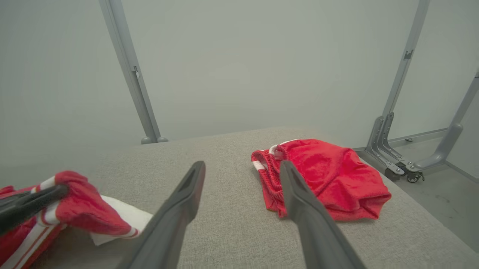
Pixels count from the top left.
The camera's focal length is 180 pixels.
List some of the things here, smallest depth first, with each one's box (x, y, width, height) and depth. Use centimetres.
gray metal partition frame: [99, 0, 69, 144]; 51.8 cm
gray metal partition frame: [365, 0, 114, 183]; 87.3 cm

